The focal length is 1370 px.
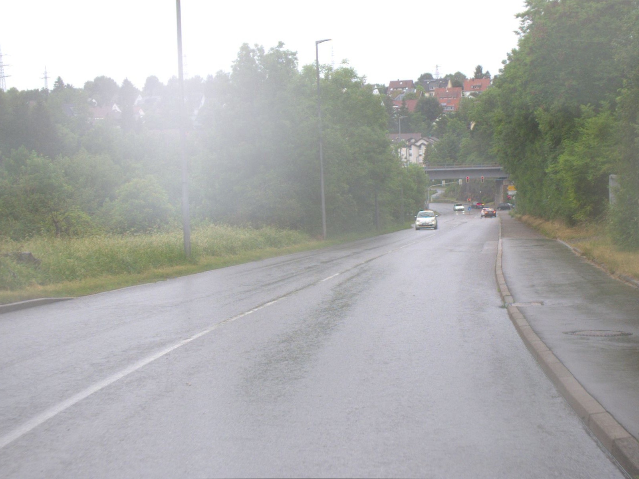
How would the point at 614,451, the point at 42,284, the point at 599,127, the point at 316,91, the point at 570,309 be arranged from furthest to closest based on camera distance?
the point at 316,91 > the point at 599,127 > the point at 42,284 > the point at 570,309 > the point at 614,451

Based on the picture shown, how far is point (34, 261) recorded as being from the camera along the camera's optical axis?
88.0ft

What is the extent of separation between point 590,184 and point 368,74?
26386mm

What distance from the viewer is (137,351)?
14891 mm

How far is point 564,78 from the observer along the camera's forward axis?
58.4 metres

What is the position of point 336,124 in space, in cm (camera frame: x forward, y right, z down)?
(7017, 88, -587)

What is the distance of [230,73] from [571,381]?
58.6 metres

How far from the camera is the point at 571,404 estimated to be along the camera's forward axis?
10.6 m

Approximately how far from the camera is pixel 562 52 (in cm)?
5824

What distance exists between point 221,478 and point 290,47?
6101 cm

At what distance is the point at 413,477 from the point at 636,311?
11.4 meters

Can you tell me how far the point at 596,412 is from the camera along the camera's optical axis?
9.71 metres

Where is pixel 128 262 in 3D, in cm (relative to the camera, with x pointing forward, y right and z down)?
(3183, -445, 53)

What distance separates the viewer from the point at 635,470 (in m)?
7.71

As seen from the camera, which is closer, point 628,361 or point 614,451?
point 614,451

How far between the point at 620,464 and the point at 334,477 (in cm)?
176

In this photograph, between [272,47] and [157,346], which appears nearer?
[157,346]

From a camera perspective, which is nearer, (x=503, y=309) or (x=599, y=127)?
(x=503, y=309)

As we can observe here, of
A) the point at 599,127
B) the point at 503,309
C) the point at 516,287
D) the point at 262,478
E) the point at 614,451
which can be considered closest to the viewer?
the point at 262,478

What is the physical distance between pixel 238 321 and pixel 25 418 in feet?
28.5

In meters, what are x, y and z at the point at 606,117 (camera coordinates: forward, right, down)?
(53.50, 11.20, -4.72)

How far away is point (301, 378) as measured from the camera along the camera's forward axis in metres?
12.5

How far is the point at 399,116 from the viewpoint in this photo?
7930 centimetres
